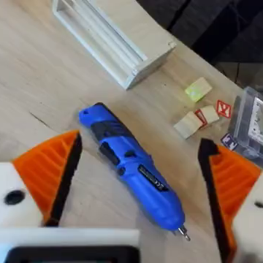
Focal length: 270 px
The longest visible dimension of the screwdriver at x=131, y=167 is 230 millimeters.
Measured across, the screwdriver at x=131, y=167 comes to 49 millimeters.
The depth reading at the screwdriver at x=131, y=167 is 350 millimeters.
